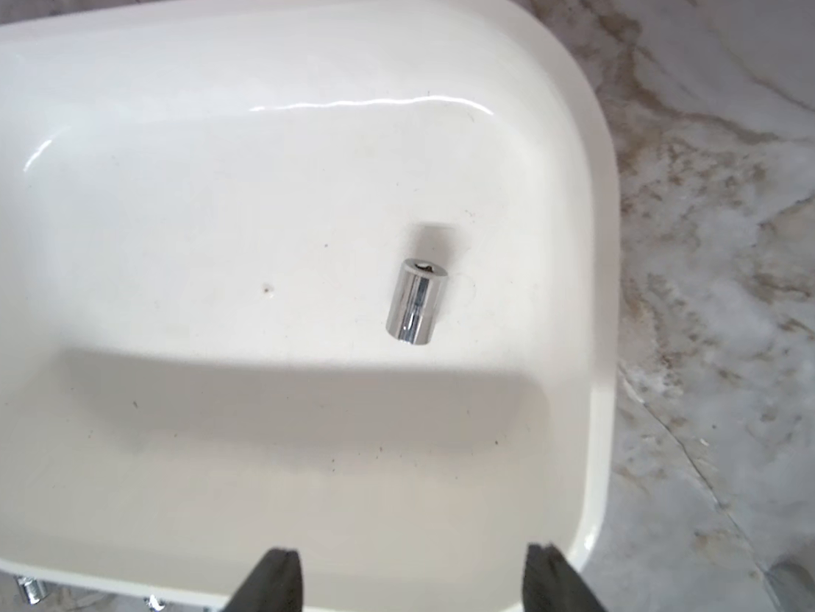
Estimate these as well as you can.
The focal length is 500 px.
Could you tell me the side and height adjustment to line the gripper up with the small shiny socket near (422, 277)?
0.1 cm right, 1.0 cm up.
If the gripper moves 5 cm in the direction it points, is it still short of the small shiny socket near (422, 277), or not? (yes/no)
Yes.
